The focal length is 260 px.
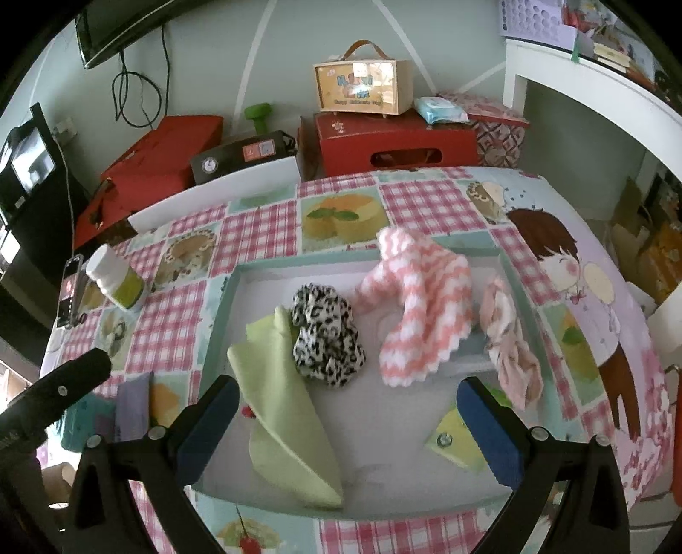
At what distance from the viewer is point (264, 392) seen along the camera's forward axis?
182 mm

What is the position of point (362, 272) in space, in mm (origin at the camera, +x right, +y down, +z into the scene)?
(18, -29, 276)

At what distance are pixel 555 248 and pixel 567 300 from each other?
8.4cm

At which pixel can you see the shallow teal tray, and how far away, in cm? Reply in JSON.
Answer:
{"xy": [226, 299], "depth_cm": 25.0}

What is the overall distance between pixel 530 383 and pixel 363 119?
57.4cm

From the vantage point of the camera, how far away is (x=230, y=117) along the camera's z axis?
545mm

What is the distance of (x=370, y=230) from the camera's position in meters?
0.317

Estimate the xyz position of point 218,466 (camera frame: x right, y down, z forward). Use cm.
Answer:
(-11.2, 14.6, 17.6)

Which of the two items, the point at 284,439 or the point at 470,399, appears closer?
the point at 470,399

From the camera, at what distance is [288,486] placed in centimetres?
16.3

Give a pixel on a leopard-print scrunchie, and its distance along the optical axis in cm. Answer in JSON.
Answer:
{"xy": [326, 337], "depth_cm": 19.3}

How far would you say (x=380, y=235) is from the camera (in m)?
0.241

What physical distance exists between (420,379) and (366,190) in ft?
0.966

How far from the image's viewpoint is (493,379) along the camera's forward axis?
0.175 meters

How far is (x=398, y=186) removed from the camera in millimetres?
365

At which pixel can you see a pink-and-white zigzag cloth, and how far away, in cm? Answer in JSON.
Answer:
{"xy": [422, 307], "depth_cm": 17.4}

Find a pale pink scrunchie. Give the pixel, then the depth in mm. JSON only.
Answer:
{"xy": [510, 341], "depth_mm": 164}

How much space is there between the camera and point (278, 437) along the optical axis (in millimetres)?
160

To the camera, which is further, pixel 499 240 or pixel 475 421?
pixel 499 240

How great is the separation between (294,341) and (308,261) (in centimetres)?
9.8

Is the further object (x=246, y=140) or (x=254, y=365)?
(x=246, y=140)

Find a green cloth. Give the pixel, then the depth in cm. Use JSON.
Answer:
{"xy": [281, 396], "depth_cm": 17.5}
